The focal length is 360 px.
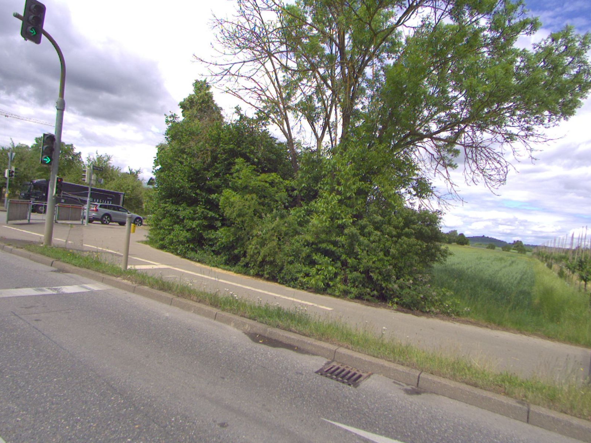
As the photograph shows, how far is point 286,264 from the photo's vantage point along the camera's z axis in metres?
11.1

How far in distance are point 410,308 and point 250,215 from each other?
5.52 meters

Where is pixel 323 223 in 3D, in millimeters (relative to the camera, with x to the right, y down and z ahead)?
(827, 68, 10844)

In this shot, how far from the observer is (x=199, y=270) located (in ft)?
37.1

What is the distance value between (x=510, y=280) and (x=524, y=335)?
14019 mm

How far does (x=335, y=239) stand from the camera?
11000 millimetres

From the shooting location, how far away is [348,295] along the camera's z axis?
35.5ft

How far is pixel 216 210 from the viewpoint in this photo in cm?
1430

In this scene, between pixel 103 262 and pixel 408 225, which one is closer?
pixel 103 262

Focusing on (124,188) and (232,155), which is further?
(124,188)

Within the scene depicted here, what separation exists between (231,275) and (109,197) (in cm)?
3502

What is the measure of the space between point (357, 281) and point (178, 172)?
9353 millimetres

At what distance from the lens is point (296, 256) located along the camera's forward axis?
37.0ft

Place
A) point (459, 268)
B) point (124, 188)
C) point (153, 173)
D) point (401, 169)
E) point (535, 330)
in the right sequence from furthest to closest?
point (124, 188), point (459, 268), point (153, 173), point (401, 169), point (535, 330)

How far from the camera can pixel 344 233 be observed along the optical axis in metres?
10.4

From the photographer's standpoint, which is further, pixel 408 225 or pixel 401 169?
pixel 401 169

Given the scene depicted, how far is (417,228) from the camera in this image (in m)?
10.6

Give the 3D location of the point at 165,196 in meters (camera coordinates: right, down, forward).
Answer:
(-5.53, -1.02, 15.51)

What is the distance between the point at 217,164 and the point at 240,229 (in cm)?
339

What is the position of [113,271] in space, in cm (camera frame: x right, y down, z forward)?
(-368, 99, 735)

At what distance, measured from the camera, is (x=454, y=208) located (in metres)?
18.3

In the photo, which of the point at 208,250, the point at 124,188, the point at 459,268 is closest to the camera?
the point at 208,250

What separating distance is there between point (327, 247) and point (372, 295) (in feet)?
6.10
